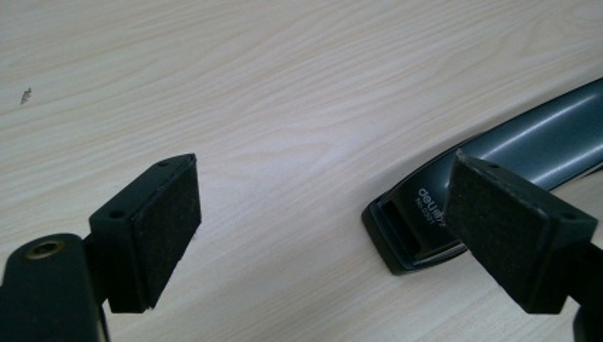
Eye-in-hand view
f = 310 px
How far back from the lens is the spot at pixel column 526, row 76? 26.2 cm
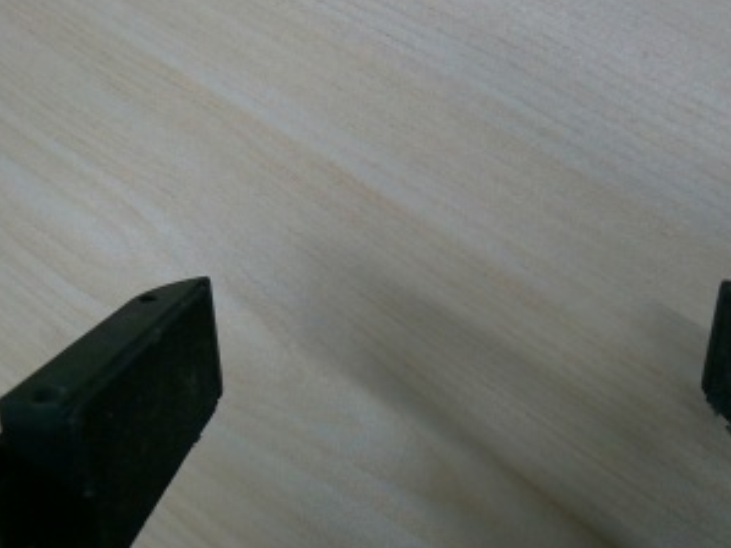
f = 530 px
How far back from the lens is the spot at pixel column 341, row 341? 12.4 cm
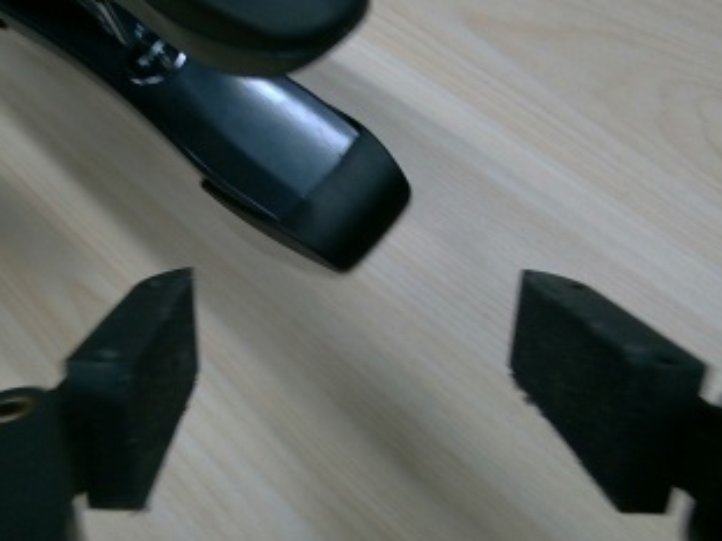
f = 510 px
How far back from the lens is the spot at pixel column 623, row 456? 7.5 cm
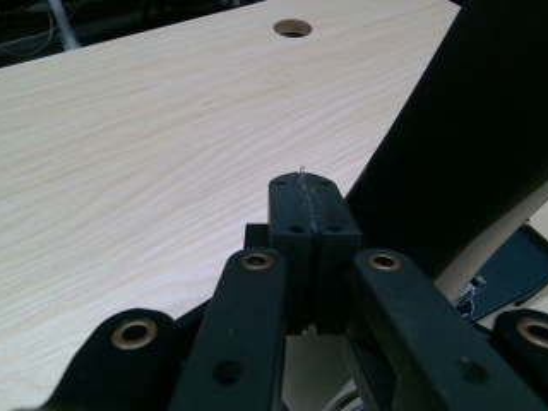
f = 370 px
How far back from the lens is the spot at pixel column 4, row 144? 32.5 cm
